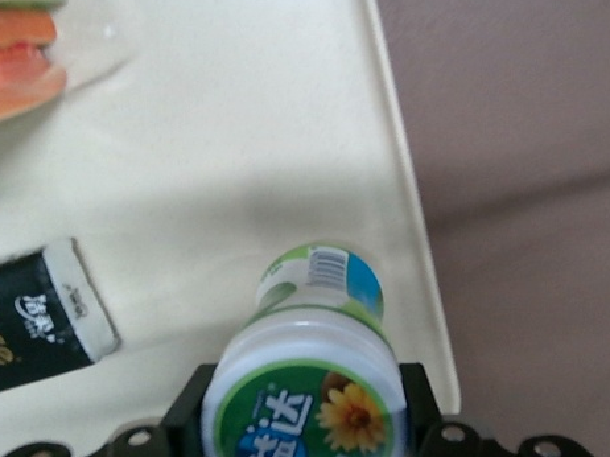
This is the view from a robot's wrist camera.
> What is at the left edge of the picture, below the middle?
It is a small black packet with a white end and white writing.
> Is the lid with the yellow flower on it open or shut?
Shut
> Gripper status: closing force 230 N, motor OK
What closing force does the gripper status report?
The reported closing force is 230 N.
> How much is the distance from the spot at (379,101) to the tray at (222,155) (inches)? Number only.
2.8
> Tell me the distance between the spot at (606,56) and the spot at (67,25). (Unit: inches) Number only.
8.8
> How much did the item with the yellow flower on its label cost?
The photo doesn't show a price, so I can't tell what it cost.
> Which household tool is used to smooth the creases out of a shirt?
An iron
